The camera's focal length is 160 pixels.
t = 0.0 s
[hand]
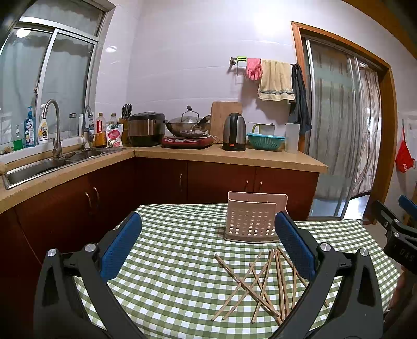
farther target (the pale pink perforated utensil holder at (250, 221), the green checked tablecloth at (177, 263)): The pale pink perforated utensil holder
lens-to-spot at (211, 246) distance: 44 centimeters
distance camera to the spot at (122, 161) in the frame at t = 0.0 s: 83 centimeters
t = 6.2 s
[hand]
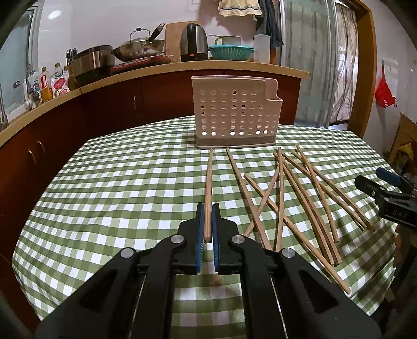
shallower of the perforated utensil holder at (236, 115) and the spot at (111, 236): The spot at (111, 236)
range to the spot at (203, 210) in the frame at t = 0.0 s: 65 centimeters
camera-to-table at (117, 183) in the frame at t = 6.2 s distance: 25 centimeters
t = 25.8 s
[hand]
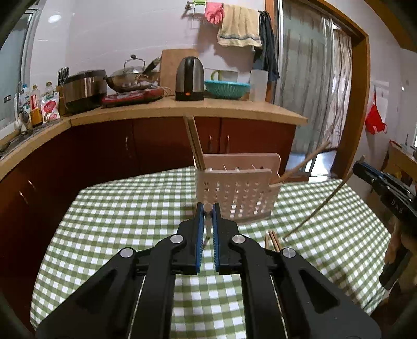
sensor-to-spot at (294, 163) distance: 172 centimeters
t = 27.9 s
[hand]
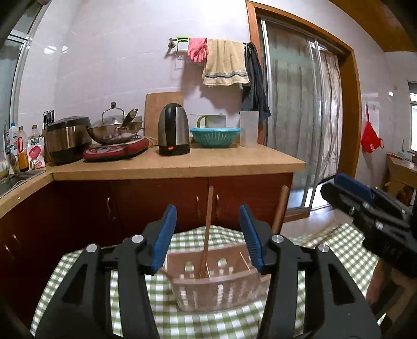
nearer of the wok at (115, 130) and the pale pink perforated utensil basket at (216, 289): The pale pink perforated utensil basket
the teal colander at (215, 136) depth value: 82 centimeters
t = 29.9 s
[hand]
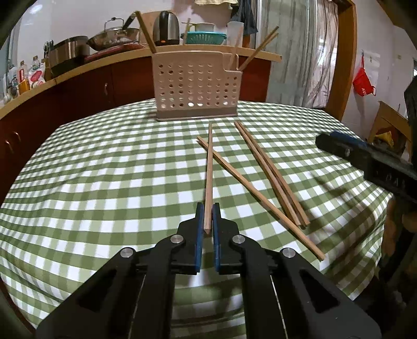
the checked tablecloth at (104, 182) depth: 18 centimeters
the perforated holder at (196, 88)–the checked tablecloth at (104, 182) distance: 24 centimeters
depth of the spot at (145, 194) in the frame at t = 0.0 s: 99 centimeters
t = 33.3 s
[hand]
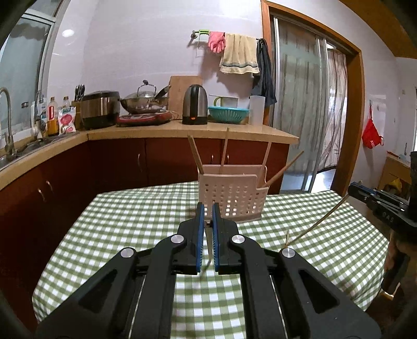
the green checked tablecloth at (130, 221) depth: 39 centimeters
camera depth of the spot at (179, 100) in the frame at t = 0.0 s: 136 centimeters
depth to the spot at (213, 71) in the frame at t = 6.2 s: 58 centimeters
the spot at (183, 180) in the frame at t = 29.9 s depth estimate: 19 centimeters
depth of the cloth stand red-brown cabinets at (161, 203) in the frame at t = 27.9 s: 58 centimeters
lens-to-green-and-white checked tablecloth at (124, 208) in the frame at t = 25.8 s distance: 36 centimeters
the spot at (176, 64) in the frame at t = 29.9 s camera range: 25 centimeters
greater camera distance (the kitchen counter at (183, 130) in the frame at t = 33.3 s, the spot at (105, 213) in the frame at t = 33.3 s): The kitchen counter at (183, 130) in the frame at t = 33.3 s
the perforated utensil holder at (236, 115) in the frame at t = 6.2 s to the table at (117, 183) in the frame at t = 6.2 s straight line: 25 centimeters
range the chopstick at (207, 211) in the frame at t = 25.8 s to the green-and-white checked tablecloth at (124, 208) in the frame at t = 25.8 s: 33 centimeters
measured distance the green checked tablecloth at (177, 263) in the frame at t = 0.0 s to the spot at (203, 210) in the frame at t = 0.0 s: 31 centimeters
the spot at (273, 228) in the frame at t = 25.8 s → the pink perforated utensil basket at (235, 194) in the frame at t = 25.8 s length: 14 centimeters
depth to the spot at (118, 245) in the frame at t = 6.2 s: 16 centimeters
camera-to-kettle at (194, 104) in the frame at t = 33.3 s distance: 81 centimeters
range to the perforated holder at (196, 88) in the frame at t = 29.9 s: 29 centimeters
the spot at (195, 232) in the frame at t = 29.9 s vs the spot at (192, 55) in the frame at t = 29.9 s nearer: The spot at (195, 232) in the frame at t = 29.9 s
